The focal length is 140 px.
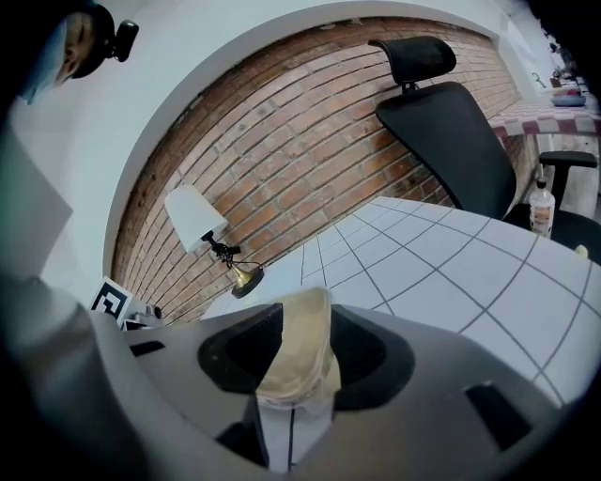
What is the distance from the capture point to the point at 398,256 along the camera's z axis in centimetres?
17.9

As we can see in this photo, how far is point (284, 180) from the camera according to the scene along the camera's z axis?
44.5 cm

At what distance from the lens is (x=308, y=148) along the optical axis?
16.18 inches

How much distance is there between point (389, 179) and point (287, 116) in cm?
40.2

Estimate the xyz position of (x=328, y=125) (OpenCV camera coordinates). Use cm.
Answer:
(7.6, -35.9, 38.4)

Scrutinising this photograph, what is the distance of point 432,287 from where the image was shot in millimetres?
111

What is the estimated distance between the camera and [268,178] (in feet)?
1.453

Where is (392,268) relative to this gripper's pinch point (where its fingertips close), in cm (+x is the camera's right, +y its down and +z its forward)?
(12.5, -1.2, 6.2)

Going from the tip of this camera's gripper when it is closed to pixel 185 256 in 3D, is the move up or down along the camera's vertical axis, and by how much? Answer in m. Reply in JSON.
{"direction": "down", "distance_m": 0.035}

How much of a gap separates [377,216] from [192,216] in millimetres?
491

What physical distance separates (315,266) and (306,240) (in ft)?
0.690

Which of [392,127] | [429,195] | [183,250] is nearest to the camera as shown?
[392,127]

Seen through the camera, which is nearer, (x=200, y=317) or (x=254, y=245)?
(x=254, y=245)

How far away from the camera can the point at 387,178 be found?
0.428 m

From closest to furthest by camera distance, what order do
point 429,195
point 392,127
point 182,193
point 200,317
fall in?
1. point 392,127
2. point 182,193
3. point 429,195
4. point 200,317

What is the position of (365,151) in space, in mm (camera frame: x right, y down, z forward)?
(202, -282, 406)

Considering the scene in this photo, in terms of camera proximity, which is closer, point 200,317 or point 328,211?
point 328,211

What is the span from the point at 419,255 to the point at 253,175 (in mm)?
488

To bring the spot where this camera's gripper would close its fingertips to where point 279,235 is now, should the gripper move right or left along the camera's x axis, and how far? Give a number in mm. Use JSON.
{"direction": "left", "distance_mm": 83}

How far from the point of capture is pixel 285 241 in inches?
20.12

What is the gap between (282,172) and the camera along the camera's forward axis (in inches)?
17.16

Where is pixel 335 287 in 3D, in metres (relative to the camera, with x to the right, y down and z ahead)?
(0.049, 0.077, 0.211)

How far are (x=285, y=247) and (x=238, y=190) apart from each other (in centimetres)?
26.3

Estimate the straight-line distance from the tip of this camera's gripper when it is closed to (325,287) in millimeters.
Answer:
130

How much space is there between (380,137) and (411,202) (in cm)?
28.6

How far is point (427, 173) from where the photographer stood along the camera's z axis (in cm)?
41.0

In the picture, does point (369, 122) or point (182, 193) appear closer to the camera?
point (182, 193)
